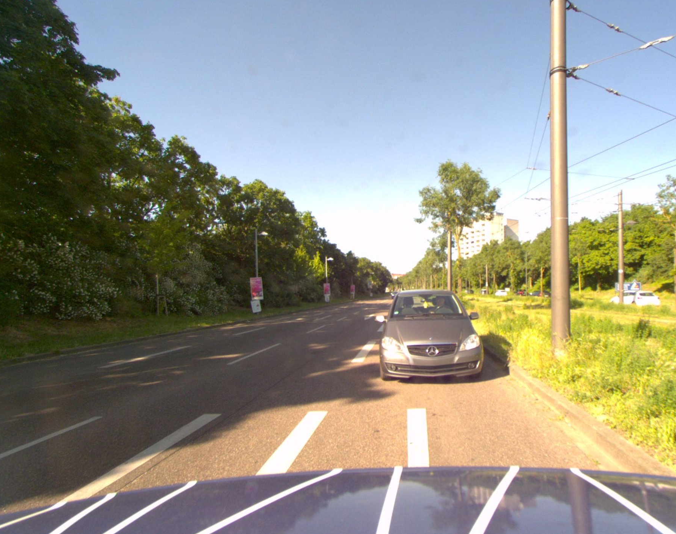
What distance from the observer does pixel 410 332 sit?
5828 mm

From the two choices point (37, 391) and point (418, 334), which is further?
point (37, 391)

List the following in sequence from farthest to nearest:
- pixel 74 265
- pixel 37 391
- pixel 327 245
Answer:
pixel 327 245 → pixel 74 265 → pixel 37 391

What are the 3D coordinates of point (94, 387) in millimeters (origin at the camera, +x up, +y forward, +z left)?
(-2433, 7654, 4694)

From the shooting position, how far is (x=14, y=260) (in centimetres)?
1578

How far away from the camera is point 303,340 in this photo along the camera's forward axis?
41.3ft

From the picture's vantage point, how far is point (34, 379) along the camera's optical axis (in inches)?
351

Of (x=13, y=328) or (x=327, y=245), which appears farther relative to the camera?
(x=327, y=245)

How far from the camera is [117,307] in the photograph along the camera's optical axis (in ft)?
61.3

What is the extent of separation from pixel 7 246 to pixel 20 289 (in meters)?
3.24

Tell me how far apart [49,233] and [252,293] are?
11.0 metres

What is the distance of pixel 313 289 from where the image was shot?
48780mm

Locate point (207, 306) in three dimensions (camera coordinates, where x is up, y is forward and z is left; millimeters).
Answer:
(-2656, 24006, 8119)

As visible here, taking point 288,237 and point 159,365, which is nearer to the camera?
point 159,365

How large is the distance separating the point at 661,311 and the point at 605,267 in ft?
110

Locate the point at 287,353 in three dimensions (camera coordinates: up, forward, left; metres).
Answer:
(-2.51, 10.10, 1.34)

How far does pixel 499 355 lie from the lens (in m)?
7.13

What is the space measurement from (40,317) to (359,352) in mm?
13994

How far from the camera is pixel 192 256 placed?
26188mm

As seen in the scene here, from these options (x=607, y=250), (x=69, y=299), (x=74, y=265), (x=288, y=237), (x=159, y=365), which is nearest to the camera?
(x=159, y=365)

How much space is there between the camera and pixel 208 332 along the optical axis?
1795 centimetres

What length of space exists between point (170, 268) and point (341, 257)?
4190 centimetres

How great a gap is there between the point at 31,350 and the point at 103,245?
1047cm
